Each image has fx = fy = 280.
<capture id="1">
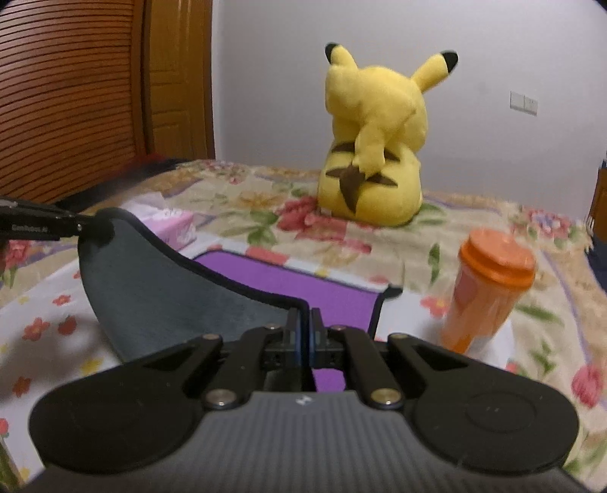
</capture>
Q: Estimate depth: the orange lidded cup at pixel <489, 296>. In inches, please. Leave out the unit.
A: 8.0
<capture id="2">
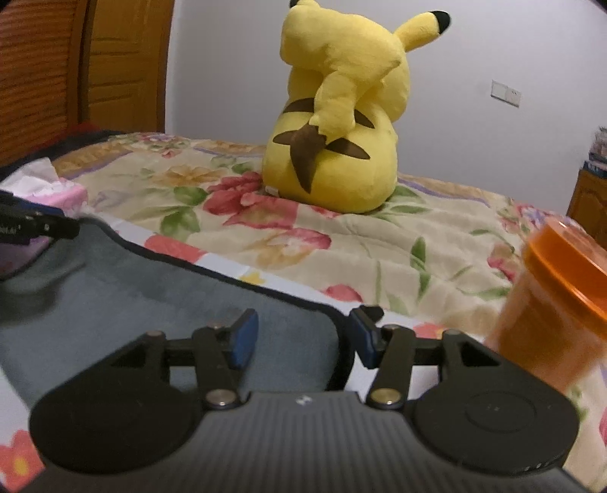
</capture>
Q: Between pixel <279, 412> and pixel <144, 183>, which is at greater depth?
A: pixel <144, 183>
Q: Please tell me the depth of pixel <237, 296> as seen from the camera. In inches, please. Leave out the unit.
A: 8.4
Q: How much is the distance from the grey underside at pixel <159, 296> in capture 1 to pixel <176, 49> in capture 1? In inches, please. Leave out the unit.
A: 72.8
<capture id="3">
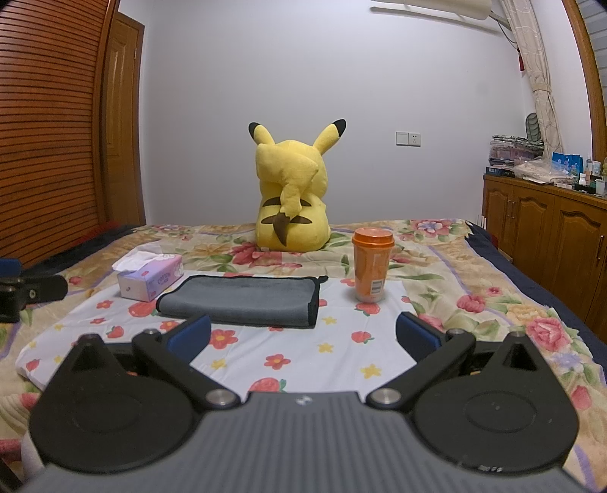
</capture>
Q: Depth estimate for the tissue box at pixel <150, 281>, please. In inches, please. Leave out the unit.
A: 20.4
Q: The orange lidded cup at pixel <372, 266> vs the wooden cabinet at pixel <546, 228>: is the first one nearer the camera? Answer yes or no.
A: yes
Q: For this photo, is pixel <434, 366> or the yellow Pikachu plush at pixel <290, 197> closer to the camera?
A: pixel <434, 366>
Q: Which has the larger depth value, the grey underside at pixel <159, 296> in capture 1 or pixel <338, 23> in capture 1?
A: pixel <338, 23> in capture 1
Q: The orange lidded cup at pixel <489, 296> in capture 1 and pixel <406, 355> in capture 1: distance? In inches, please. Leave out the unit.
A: 7.2
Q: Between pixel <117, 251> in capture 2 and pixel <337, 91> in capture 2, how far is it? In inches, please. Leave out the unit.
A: 13.2
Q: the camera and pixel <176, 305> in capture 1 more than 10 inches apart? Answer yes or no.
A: no
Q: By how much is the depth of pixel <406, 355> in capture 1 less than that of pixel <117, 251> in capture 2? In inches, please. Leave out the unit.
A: 6.4
